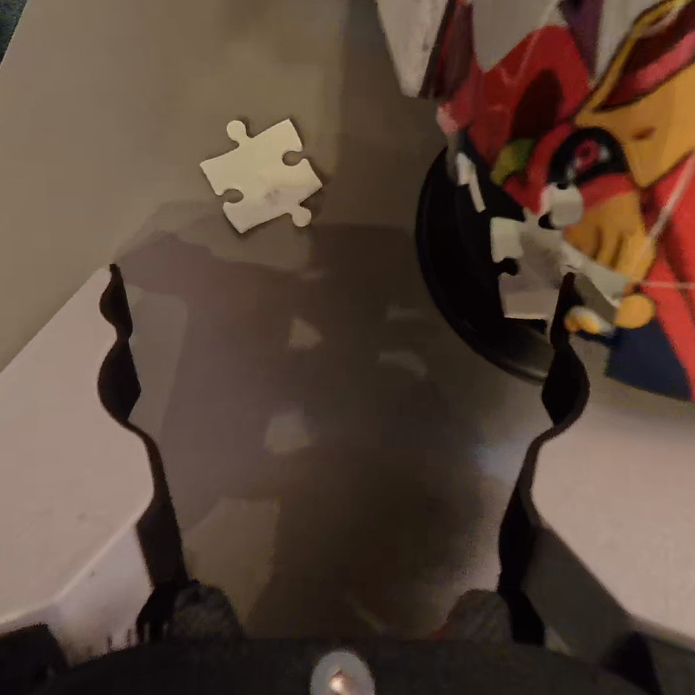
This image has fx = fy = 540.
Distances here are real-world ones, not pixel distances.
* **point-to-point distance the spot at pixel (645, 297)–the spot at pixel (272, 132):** 12.4 cm
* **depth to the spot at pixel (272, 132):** 15.6 cm
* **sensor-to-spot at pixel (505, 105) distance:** 6.9 cm
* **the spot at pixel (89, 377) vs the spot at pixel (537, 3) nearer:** The spot at pixel (537, 3)
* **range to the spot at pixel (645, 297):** 6.3 cm
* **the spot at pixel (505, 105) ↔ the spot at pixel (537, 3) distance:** 1.2 cm
